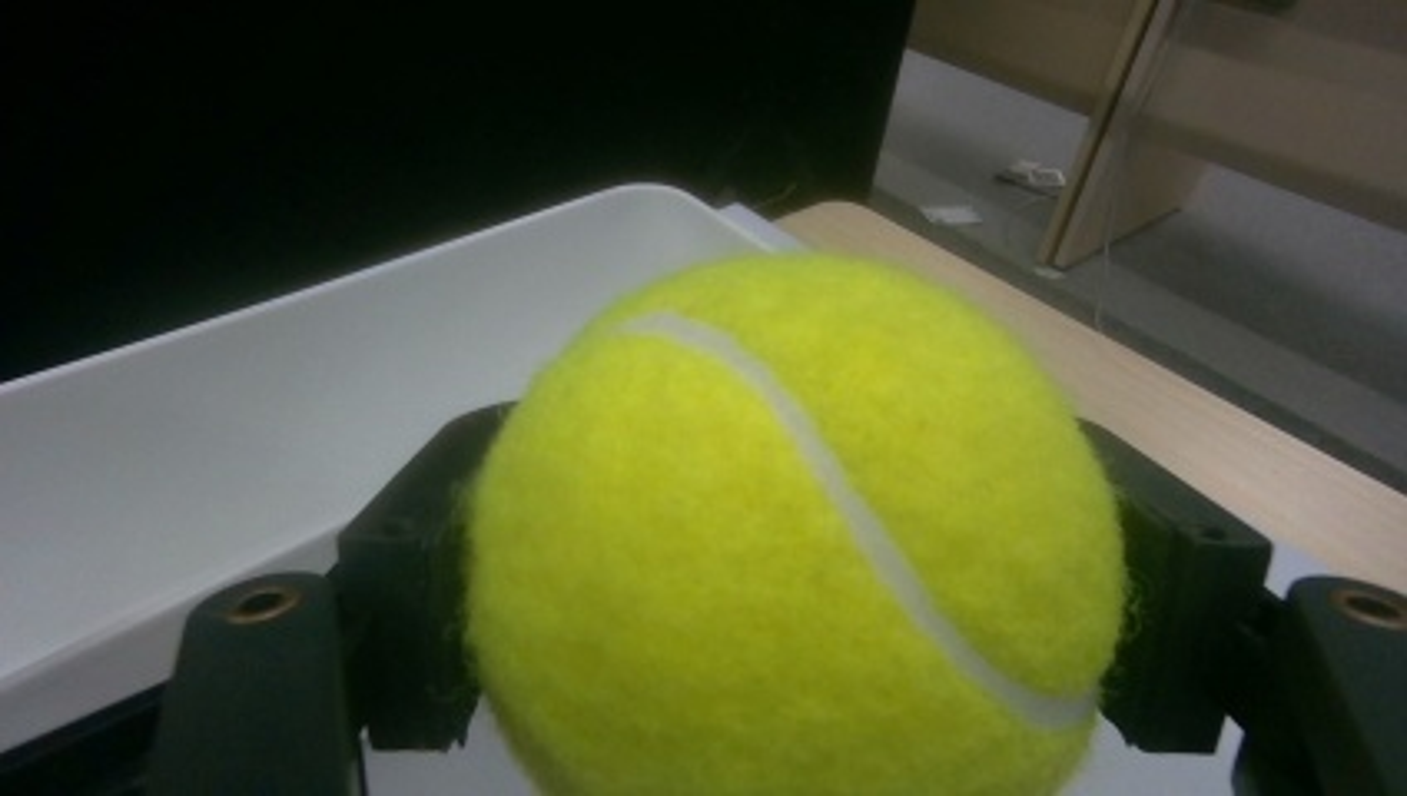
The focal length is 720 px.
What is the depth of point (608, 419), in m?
0.061
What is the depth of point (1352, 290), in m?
1.615
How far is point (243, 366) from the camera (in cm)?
21.3
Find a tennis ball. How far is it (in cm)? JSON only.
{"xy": [798, 572], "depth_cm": 5.4}
